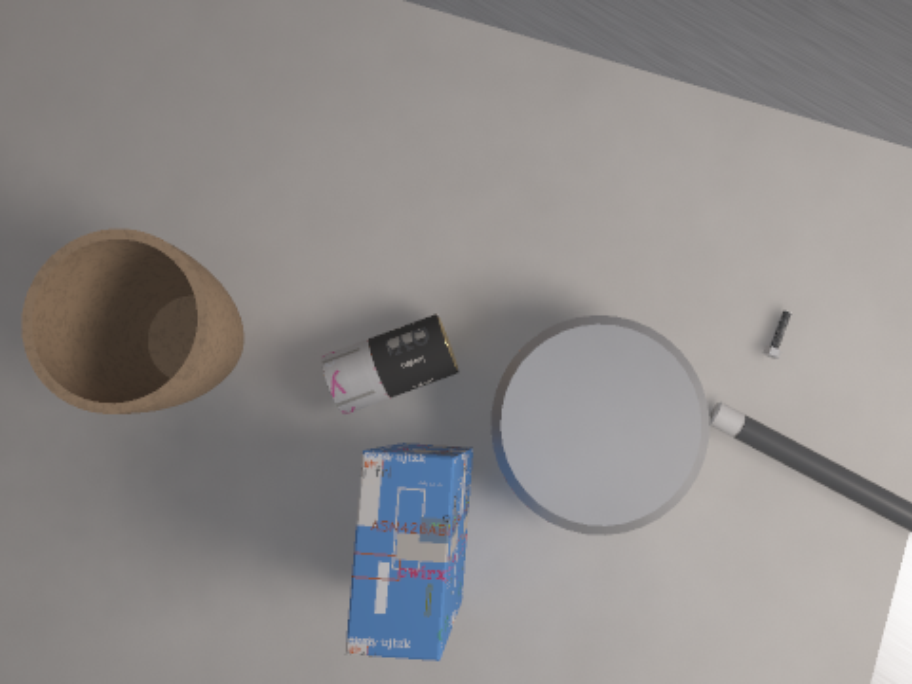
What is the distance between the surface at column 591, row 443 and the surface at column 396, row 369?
8.3 cm.
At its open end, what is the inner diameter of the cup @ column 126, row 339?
5.7 cm.
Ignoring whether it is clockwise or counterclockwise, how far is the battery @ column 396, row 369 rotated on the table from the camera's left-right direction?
20°.
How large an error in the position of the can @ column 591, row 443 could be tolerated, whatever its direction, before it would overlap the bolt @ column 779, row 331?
3.5 cm.
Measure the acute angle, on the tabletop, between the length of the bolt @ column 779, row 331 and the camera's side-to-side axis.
68°.
